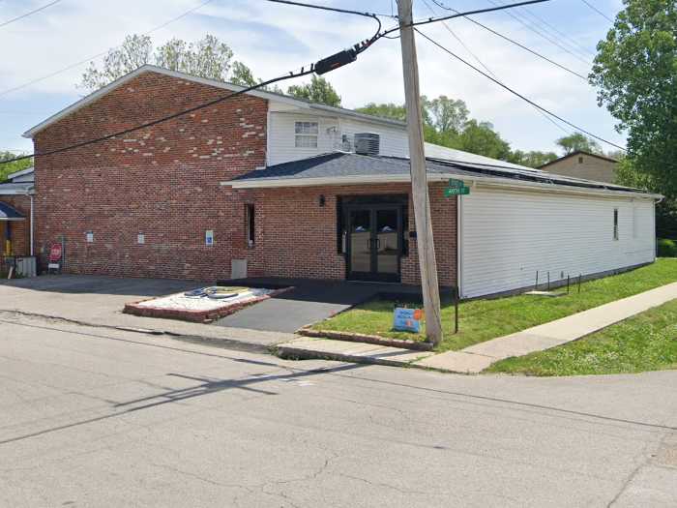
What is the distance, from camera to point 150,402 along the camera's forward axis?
27.9ft

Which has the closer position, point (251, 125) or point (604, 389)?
point (604, 389)

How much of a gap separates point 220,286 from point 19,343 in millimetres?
6918

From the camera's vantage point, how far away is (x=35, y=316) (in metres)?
17.2

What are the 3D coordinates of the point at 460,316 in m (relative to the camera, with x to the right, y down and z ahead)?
(2.63, 1.35, 15.16)

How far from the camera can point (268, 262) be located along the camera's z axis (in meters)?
20.7

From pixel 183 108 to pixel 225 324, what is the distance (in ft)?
37.1

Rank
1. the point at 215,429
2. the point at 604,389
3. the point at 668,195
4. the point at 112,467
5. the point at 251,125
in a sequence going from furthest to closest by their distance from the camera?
the point at 668,195 → the point at 251,125 → the point at 604,389 → the point at 215,429 → the point at 112,467

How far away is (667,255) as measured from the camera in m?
40.0

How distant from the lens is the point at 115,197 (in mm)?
25781

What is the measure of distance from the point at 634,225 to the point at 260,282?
1960 cm

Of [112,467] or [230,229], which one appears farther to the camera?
[230,229]

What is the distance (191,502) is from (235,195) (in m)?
18.1

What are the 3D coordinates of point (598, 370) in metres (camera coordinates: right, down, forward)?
(4.17, 1.87, 11.35)

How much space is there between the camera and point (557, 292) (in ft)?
65.2

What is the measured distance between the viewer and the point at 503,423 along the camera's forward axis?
7.74m

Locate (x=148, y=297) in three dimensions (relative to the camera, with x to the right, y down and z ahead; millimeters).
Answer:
(-5293, 1212, 19672)

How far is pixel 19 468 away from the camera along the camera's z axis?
236 inches

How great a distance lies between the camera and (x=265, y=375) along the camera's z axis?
415 inches

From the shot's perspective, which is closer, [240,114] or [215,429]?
[215,429]

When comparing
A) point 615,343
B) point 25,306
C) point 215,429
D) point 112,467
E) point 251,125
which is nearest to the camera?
point 112,467

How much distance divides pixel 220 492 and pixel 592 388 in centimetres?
626

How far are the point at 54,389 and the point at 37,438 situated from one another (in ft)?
7.40
